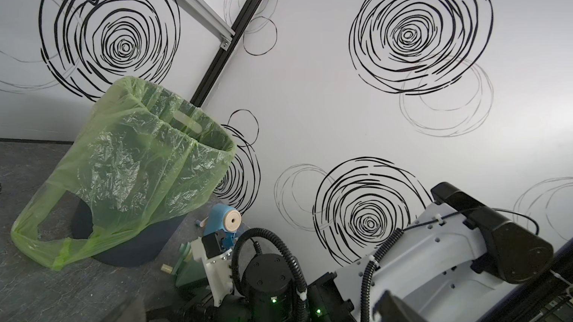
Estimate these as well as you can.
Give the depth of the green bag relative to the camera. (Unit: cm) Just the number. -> 31.6
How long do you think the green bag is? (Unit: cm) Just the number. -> 30.0
